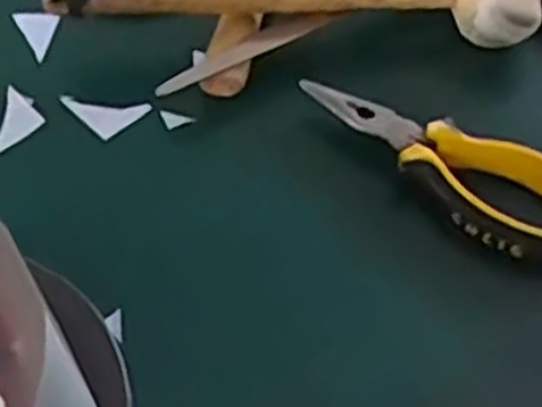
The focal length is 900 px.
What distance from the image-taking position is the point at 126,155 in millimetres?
479

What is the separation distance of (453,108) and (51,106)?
0.224 metres

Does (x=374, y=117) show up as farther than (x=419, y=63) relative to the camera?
No

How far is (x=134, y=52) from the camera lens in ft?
1.724

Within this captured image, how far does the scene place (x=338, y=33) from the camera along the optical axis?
1.684ft

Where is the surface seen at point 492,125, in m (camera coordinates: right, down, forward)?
(0.121, -0.042, 0.498)

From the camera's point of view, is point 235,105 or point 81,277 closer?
point 81,277

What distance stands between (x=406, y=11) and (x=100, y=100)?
179mm

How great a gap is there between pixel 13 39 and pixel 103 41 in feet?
0.193

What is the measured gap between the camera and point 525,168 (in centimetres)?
43.5

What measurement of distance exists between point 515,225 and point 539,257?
0.018m

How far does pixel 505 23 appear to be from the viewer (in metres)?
0.480

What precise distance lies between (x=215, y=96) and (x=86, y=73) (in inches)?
3.19

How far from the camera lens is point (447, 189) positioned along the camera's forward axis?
42.5 cm

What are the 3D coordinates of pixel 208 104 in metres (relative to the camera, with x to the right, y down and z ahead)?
(-0.034, -0.054, 0.493)

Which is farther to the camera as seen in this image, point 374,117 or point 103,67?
point 103,67

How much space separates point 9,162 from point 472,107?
254mm

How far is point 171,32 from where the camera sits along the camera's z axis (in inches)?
20.85

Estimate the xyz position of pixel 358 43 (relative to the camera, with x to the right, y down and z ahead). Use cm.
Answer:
(4.9, -9.0, 51.4)

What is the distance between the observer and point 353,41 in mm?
514

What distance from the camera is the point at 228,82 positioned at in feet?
1.606
